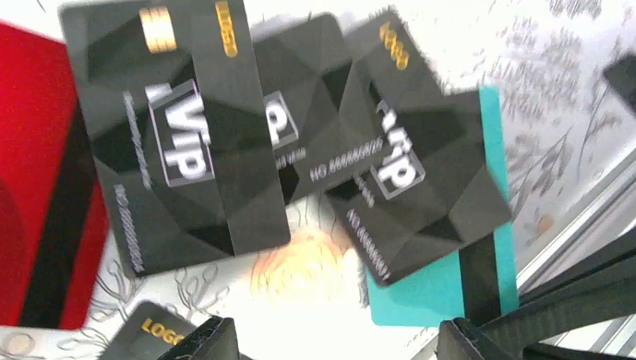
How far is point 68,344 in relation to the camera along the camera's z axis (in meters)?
0.123

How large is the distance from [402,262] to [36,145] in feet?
0.387

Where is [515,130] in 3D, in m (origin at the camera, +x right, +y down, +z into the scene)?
(0.098, -0.024, 0.194)

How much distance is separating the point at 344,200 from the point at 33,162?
0.093 metres

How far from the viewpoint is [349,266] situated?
0.159m

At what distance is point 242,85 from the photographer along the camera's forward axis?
0.111 metres

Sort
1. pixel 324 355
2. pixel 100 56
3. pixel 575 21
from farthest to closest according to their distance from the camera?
pixel 575 21 → pixel 324 355 → pixel 100 56

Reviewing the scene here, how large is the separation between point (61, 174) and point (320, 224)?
0.087m

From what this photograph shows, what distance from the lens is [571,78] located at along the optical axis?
209mm

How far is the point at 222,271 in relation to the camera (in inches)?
5.53

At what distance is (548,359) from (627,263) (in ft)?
0.147

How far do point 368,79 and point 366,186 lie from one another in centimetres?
3.3

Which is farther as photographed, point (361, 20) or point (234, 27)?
point (361, 20)

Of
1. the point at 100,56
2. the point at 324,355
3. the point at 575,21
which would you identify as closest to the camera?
the point at 100,56

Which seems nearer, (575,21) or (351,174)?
(351,174)

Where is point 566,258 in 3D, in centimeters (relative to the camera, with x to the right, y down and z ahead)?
(13.5, 4.2, 21.0)

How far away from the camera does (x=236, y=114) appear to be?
4.37 inches

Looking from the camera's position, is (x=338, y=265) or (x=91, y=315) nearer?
(x=91, y=315)

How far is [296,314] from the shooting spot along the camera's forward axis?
0.151 metres

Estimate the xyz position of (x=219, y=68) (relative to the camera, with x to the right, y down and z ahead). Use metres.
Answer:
(-0.027, -0.031, 0.112)

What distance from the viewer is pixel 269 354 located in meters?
0.147

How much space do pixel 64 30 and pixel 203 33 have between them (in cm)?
3.7

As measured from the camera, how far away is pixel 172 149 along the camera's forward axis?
4.48 inches
